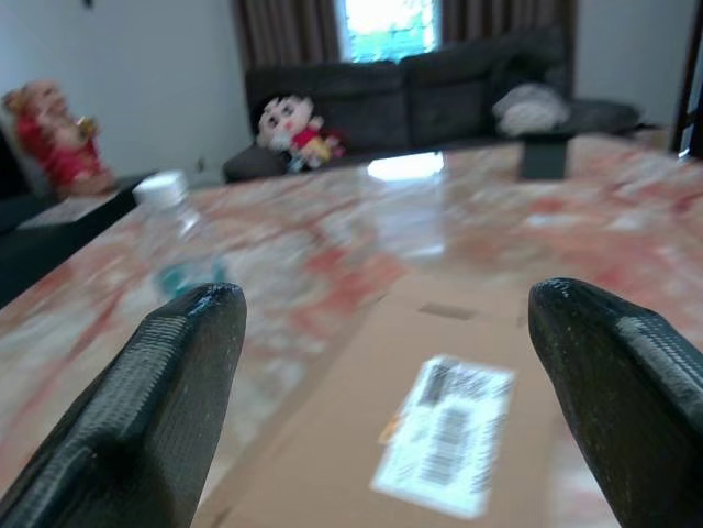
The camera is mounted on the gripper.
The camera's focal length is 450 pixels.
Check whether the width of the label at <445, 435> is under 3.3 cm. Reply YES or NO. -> NO
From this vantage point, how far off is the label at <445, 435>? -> Relative to the camera, the label at <445, 435> sits at a depth of 0.239 m.
